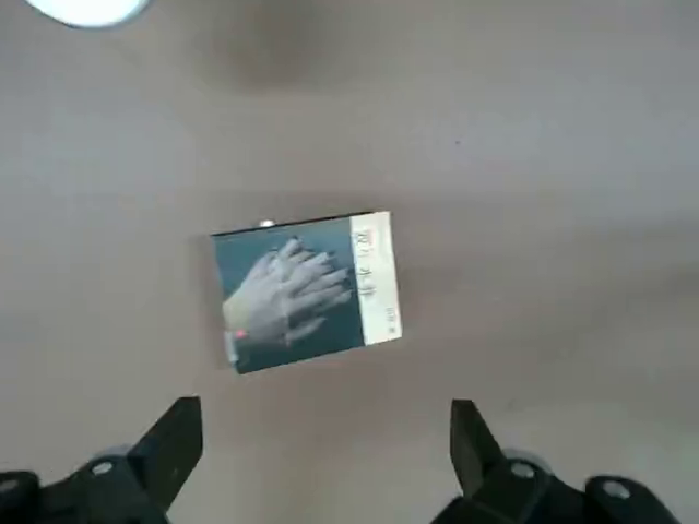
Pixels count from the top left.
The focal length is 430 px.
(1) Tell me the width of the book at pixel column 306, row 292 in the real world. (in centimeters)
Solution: approx. 21.0 centimeters
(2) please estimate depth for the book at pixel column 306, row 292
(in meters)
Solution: approx. 0.500 meters
